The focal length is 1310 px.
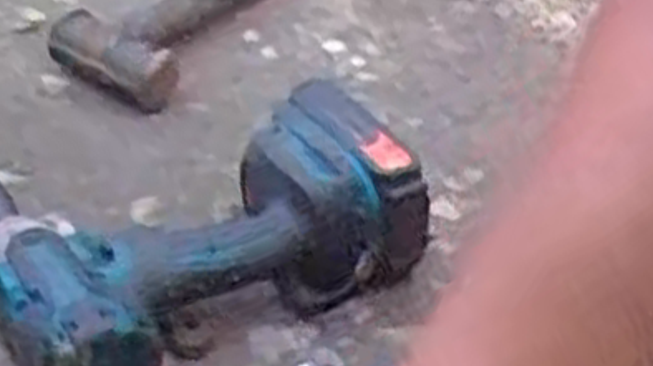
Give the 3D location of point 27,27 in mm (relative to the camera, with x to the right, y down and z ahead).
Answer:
(-211, -110, 920)

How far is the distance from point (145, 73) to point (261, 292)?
233 millimetres

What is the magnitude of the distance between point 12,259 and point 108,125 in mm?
212

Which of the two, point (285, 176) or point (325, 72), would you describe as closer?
point (285, 176)

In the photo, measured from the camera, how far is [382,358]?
2.316ft

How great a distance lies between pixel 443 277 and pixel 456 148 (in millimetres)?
133

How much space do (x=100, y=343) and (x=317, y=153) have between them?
16.4 cm

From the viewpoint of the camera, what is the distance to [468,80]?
0.916 meters

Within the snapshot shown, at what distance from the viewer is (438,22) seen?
992 mm

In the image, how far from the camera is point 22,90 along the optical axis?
0.898 metres

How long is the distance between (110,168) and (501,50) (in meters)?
0.321

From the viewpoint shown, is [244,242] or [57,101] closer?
[244,242]

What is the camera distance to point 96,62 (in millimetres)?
859

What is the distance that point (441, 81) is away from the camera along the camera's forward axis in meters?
0.907

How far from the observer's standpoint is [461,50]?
0.954 m

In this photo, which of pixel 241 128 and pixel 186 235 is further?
pixel 241 128

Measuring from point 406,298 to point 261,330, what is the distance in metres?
0.087

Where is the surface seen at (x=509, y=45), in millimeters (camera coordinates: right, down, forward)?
(137, -103, 984)

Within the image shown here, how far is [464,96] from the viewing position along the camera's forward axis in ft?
2.942

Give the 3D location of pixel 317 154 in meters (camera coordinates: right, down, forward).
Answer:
(-0.005, -0.016, 0.723)

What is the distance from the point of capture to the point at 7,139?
851 millimetres
